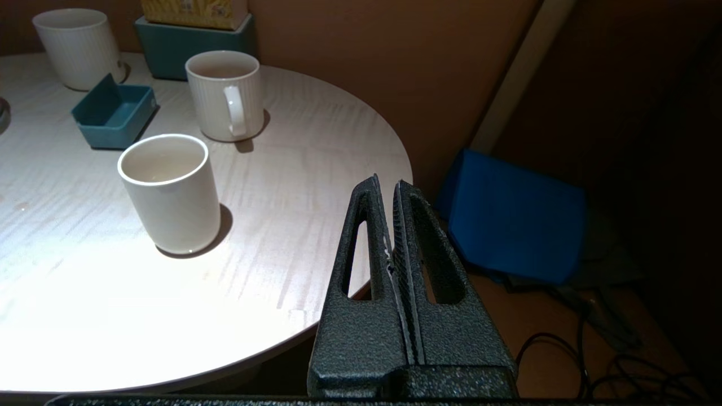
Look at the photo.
<question>Facing the same way as the lens, would the handle be off to your right or left?
(A) left
(B) right</question>
<answer>(A)</answer>
<question>If the camera had to face the smooth white cup squarely, which way would it rotate, right or left?
(A) left
(B) right</question>
<answer>(A)</answer>
<question>In a horizontally flipped print of this photo, which half, right or left, should you tell a friend to check for the handle?
(A) right
(B) left</question>
<answer>(A)</answer>
